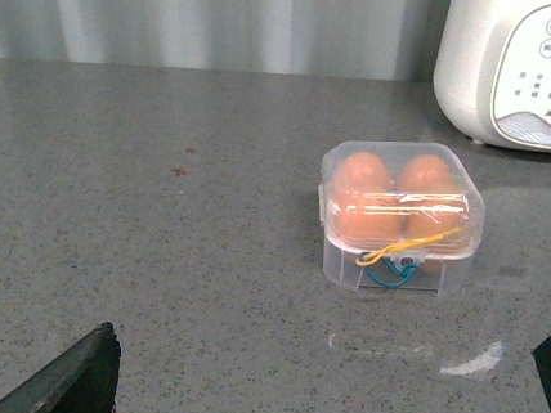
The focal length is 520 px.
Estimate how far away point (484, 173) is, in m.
0.501
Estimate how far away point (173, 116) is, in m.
0.599
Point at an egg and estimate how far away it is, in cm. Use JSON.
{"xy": [362, 174], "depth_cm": 34.8}
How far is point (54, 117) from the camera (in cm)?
57.4
